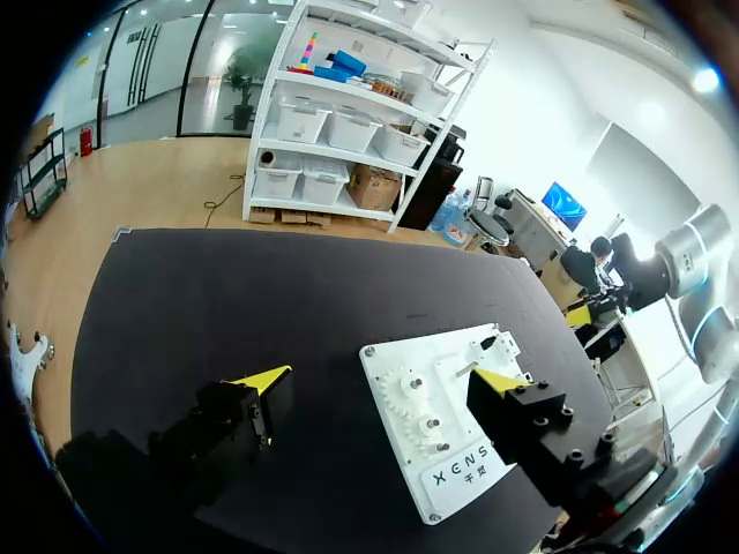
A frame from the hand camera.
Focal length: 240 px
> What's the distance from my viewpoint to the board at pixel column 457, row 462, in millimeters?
231mm
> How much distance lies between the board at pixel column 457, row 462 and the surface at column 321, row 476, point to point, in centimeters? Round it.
17cm
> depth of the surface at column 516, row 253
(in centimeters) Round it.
272cm
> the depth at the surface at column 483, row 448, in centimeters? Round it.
25cm
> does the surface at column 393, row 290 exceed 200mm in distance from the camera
yes
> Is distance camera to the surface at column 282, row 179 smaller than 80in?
yes
